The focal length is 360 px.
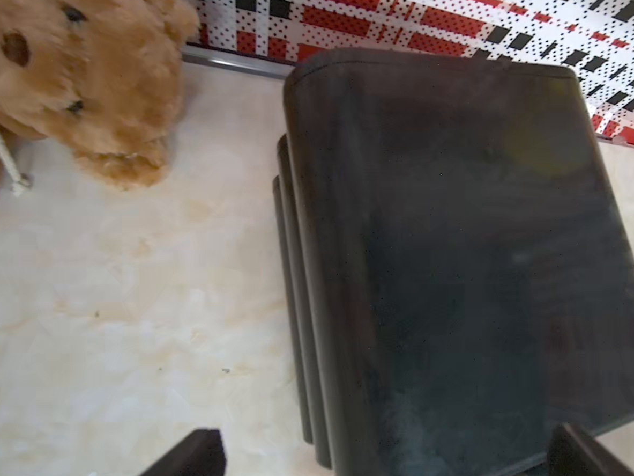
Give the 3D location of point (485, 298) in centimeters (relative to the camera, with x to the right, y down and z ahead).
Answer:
(7.8, 2.6, 15.5)

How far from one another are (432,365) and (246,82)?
0.320 meters

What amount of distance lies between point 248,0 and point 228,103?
91 millimetres

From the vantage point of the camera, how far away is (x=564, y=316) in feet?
0.520

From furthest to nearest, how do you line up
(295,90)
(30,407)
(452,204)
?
(30,407) → (295,90) → (452,204)

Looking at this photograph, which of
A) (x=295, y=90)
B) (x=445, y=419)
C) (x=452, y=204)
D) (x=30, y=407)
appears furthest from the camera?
(x=30, y=407)

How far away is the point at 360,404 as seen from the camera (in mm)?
146

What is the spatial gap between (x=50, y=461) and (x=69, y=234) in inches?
5.71

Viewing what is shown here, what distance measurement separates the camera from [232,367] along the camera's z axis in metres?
0.302

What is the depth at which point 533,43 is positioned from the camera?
0.364m

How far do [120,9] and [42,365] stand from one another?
0.757ft

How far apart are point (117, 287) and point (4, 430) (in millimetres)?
101

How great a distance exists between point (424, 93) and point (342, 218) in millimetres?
75

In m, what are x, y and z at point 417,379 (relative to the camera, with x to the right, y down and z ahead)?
(0.043, 0.055, 0.144)

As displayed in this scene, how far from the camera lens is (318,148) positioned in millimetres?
176

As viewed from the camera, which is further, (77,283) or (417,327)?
(77,283)

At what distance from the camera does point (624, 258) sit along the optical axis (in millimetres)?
173

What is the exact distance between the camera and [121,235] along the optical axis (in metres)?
0.316

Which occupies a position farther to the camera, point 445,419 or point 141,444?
point 141,444

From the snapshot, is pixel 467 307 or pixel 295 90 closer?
pixel 467 307

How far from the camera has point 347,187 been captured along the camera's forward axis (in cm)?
16.7

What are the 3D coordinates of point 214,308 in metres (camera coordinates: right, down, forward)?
(-0.079, 0.053, 0.312)

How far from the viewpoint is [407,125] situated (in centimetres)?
17.2
